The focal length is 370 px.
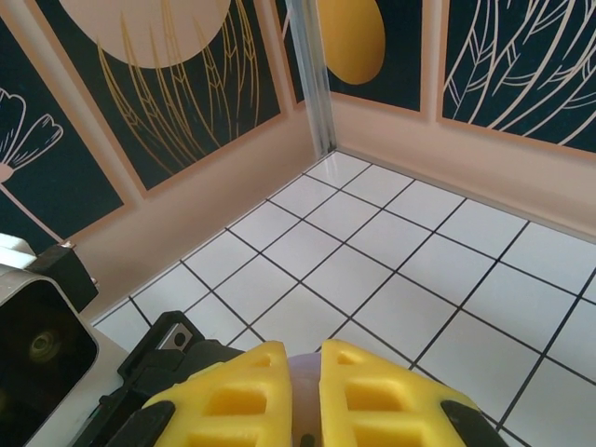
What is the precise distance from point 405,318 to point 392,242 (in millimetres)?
138

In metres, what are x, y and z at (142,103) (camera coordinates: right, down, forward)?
(-0.242, -0.192, 0.567)

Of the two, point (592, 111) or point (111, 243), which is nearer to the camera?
point (592, 111)

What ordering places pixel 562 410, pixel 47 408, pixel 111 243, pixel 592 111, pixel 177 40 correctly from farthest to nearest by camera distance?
pixel 111 243 > pixel 177 40 > pixel 592 111 > pixel 562 410 > pixel 47 408

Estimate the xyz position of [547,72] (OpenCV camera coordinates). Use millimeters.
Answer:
(313, -195, 456)

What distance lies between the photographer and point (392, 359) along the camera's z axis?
1.442 ft

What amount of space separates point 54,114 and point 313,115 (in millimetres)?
483

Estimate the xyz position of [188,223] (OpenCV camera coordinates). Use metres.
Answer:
(-0.209, -0.008, 0.704)

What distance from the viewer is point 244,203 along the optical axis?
0.74 m

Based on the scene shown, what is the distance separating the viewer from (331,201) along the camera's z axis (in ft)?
2.23

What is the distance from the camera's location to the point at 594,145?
1.519 feet

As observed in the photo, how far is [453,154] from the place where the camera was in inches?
24.77

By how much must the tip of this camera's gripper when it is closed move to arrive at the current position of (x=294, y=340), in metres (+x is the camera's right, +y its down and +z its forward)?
(-0.006, 0.115, 0.392)

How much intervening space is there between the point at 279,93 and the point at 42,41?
0.40 metres

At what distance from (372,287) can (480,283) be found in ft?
0.47

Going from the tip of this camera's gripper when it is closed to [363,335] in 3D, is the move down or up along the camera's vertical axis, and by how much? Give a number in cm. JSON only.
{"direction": "down", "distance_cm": 10.4}

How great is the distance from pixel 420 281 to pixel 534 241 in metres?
0.18

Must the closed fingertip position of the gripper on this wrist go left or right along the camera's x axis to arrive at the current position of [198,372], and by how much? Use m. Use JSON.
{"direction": "left", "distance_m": 0.037}

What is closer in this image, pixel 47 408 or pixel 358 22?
pixel 47 408

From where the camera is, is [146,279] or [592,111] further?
[146,279]

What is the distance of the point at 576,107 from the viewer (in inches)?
17.87

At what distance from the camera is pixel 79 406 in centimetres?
12.6

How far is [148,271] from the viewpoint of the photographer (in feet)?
2.13

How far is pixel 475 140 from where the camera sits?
584mm

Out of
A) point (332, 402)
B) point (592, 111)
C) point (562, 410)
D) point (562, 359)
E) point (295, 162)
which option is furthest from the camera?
point (295, 162)

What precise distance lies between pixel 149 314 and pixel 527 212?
0.61 m

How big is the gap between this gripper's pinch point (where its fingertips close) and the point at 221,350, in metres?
0.06
